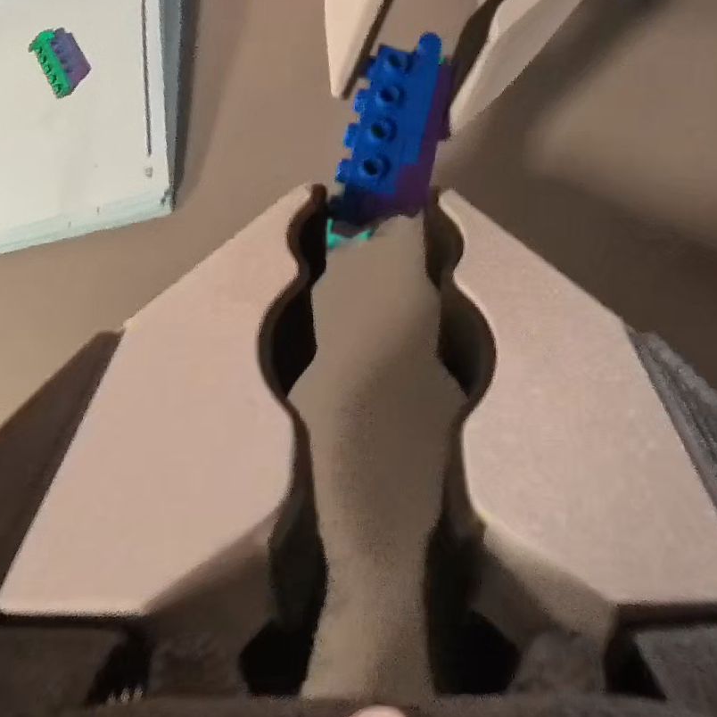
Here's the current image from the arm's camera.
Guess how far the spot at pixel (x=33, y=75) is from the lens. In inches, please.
9.3 inches or so.
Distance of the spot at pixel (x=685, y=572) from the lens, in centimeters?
Roughly 6.8 centimeters.
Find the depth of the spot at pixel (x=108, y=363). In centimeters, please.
Approximately 9.2 centimeters.
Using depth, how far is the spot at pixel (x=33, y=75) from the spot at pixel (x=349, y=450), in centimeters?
Around 17.2 centimeters.
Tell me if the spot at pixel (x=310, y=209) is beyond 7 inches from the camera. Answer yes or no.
No.
